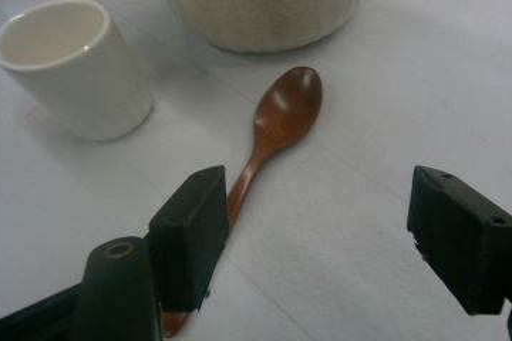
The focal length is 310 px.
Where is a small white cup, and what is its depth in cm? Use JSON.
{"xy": [60, 49], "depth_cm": 20.1}
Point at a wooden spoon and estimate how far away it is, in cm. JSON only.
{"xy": [288, 108], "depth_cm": 20.8}
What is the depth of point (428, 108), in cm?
22.0
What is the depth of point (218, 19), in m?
0.210
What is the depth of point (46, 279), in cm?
17.2
